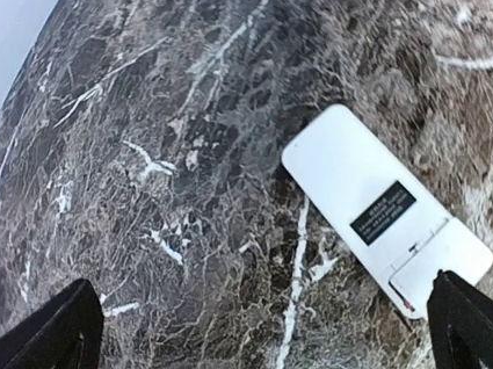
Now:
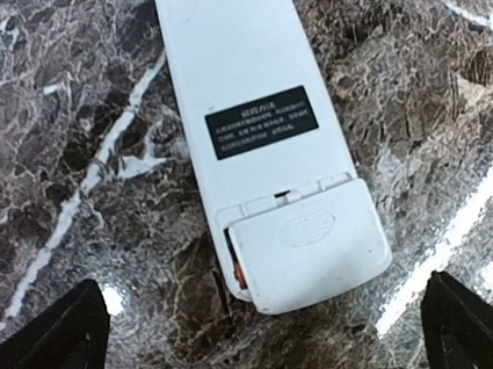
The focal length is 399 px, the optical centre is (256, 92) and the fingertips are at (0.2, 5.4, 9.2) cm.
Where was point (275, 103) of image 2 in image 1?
[386, 198]
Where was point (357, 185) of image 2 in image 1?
[453, 221]
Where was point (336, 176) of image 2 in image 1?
[439, 222]
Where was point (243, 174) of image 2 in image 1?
[385, 247]
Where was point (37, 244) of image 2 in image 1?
[277, 344]
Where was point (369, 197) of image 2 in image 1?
[464, 226]
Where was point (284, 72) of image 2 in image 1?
[383, 178]
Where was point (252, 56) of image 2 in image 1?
[360, 176]
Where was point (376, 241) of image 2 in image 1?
[480, 250]
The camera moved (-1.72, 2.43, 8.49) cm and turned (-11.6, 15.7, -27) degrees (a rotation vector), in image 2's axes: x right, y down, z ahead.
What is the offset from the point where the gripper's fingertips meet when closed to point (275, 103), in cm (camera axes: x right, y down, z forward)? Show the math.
Same point in image 1: (386, 198)
Lens distortion: too large to triangulate
Estimated depth ≈ 14.0 cm
Right of the camera = (x − centre x) × depth ÷ focal length = (275 − 256) × 14.0 ÷ 399 = 0.7 cm
Down from the camera = (y − centre y) × depth ÷ focal length = (103 − 92) × 14.0 ÷ 399 = 0.4 cm
From the fingertips = (right, down, depth) − fingertips = (0.7, 0.4, 14.0) − (0.2, 5.4, 9.2) = (0.5, -5.0, 4.8) cm
Would the fingertips close on that exact spot? no
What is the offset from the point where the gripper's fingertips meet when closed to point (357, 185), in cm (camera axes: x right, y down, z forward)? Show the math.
Same point in image 1: (453, 221)
Lens distortion: too large to triangulate
Estimated depth ≈ 12.9 cm
Right of the camera ≈ 3.4 cm
Down from the camera ≈ 3.1 cm
From the fingertips = (right, down, depth) − fingertips = (3.4, 3.1, 12.9) − (0.2, 5.4, 9.2) = (3.2, -2.3, 3.7) cm
Would the fingertips close on that exact spot? no
